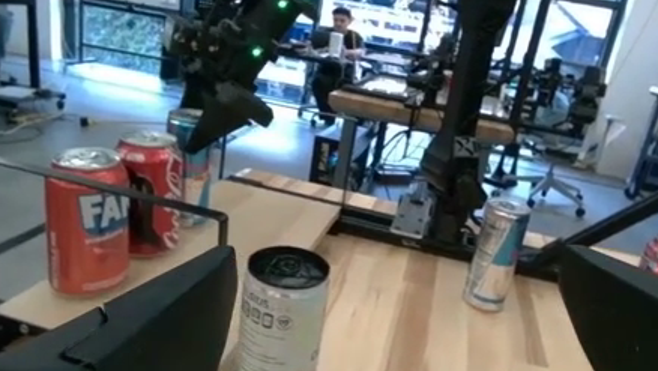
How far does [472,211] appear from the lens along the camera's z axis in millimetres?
727

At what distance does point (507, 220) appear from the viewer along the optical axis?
577mm

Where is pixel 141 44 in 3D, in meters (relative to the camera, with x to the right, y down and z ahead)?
(-1.856, -1.409, 4.929)

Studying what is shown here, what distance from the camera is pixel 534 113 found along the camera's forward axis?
257.6 cm

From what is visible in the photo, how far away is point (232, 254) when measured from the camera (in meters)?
0.106

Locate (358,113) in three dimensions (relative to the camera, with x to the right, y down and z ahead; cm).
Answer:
(14.5, -34.9, 235.3)

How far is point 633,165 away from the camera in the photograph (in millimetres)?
4680

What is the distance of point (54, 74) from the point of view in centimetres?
484.5

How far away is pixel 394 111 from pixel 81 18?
402.7 cm

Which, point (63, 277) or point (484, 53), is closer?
point (63, 277)

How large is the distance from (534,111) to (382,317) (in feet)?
7.647

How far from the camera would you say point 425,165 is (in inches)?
28.68

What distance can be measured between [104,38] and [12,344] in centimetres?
520.3

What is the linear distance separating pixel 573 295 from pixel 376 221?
710mm

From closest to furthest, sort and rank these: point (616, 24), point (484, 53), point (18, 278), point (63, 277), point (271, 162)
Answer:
point (63, 277), point (484, 53), point (18, 278), point (271, 162), point (616, 24)

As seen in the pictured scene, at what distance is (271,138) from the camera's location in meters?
4.019

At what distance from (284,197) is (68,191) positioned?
0.387 m

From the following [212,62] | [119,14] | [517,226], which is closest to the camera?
[212,62]

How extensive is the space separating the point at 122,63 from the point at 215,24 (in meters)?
5.028

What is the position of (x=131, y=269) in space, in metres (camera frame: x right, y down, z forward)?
(-0.194, 0.083, 0.489)

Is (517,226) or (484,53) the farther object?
(484,53)

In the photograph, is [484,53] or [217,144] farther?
[484,53]

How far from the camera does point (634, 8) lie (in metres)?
4.269
